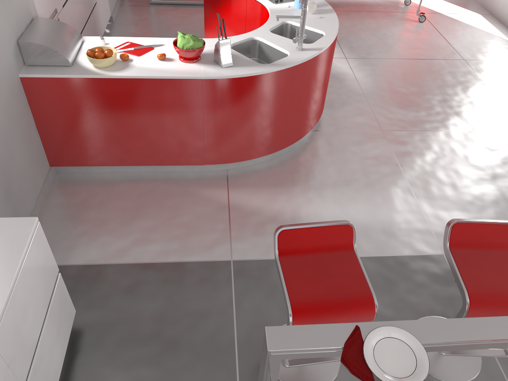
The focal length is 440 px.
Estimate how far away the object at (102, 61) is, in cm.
304.0
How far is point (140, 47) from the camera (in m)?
3.26
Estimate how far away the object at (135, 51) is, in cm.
325.2
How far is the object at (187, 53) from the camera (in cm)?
315.8
